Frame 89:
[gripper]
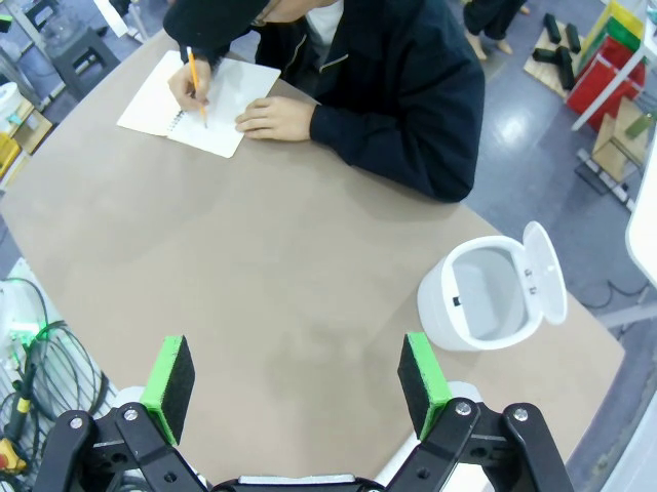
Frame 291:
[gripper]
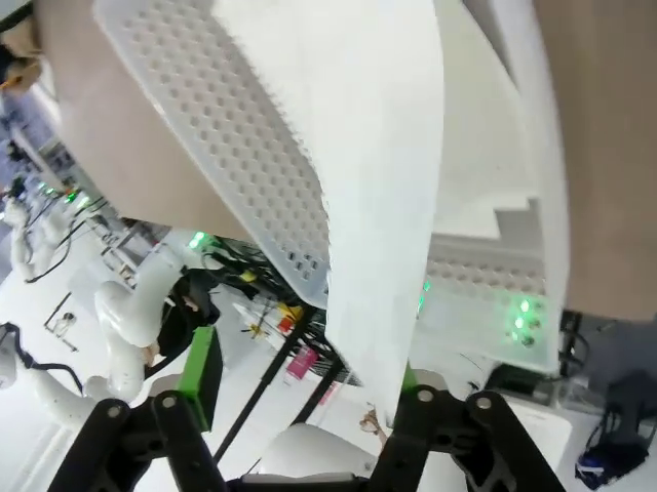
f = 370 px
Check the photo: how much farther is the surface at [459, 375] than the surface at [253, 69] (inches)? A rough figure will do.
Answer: 6 inches.
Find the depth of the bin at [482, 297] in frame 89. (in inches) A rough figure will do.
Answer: 21 inches.
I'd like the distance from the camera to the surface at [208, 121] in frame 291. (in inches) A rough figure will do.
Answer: 9 inches.
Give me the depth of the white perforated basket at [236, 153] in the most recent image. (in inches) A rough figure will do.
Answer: 10 inches.
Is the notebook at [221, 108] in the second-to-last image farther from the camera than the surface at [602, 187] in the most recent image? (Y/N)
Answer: Y.
